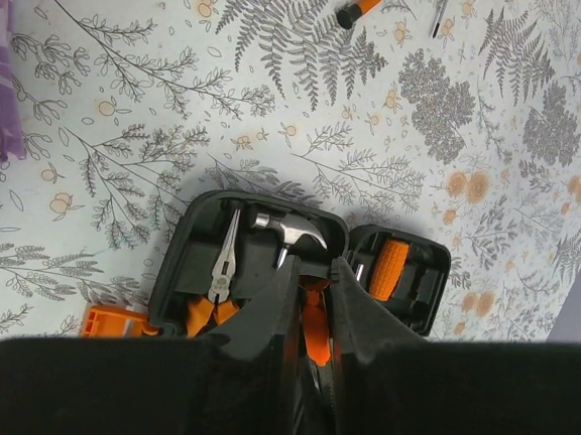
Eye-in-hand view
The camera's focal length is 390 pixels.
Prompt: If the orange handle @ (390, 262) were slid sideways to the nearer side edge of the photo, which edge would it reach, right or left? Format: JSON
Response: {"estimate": "right"}

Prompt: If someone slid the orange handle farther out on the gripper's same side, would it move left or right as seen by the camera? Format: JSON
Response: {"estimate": "right"}

